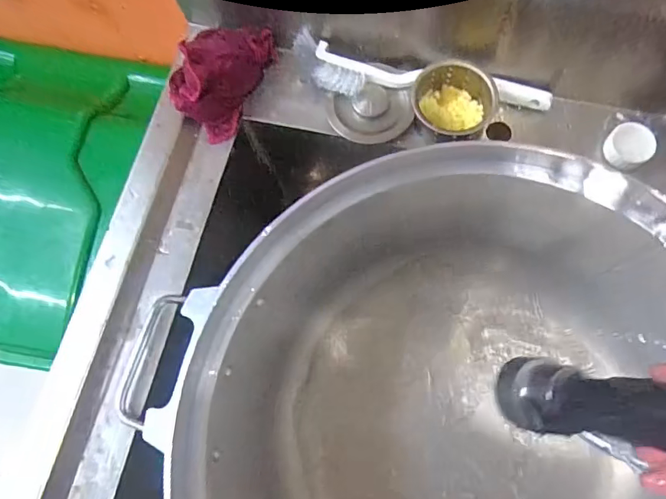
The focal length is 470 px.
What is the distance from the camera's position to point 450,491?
510mm

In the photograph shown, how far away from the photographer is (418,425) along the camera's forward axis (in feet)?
1.76

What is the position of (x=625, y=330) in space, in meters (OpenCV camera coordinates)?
(0.329, 0.091, 0.496)

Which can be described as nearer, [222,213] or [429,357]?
[222,213]

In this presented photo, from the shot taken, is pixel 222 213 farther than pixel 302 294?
No

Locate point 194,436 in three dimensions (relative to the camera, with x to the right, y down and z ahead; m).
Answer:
(-0.107, 0.146, 0.374)

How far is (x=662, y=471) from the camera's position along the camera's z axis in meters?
0.23

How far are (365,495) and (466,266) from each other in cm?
29.0

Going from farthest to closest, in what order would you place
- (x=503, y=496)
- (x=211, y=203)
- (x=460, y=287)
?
(x=460, y=287), (x=503, y=496), (x=211, y=203)

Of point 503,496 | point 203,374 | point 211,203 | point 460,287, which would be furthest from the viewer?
point 460,287

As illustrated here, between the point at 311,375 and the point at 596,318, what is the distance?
0.34 m

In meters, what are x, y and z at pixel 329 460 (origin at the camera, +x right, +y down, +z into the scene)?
(-0.003, 0.236, 0.522)

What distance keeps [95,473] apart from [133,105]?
43.2 centimetres

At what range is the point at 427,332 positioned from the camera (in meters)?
0.57

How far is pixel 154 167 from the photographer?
1.484ft

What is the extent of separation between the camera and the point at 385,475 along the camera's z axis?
0.52 meters

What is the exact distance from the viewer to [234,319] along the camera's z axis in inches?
15.71

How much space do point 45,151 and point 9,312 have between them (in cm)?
22.4

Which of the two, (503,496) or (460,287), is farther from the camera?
(460,287)

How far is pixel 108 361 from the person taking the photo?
16.18 inches

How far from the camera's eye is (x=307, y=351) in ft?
1.81

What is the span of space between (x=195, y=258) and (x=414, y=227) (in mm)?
272

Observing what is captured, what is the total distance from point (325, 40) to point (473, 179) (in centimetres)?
23.6
